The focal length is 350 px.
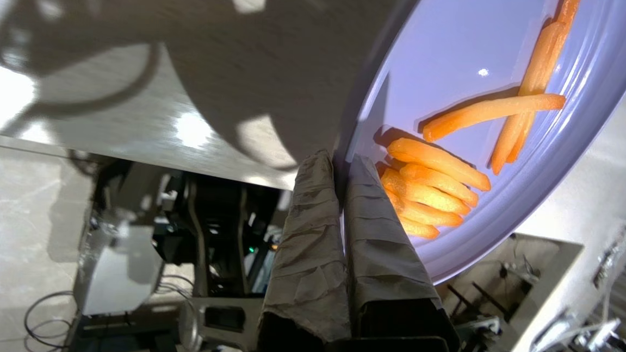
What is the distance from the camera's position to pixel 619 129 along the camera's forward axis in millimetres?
578

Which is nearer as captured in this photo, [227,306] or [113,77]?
[113,77]

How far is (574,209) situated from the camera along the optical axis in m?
0.62

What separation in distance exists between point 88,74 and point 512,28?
18.6 cm

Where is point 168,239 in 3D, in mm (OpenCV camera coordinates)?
(-385, 169, 926)

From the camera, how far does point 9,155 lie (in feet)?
2.73

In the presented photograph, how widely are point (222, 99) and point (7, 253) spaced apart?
109.4cm

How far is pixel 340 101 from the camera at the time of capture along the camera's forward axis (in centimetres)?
24.2

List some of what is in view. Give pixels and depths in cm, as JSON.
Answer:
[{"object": "fries", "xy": [434, 181], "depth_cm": 16.8}, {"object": "plate", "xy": [470, 50], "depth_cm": 14.3}]

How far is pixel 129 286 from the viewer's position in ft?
2.92

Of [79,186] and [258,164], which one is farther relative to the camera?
[79,186]

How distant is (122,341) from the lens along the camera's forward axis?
44.33 inches

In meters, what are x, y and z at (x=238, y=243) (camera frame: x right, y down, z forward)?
(-0.196, 0.177, 0.920)

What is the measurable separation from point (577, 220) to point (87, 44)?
786mm

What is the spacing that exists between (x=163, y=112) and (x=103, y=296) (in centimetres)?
88.6

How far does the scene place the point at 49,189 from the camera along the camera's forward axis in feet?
2.98

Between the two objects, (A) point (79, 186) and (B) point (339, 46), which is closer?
(B) point (339, 46)

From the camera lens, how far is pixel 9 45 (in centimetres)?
14.1
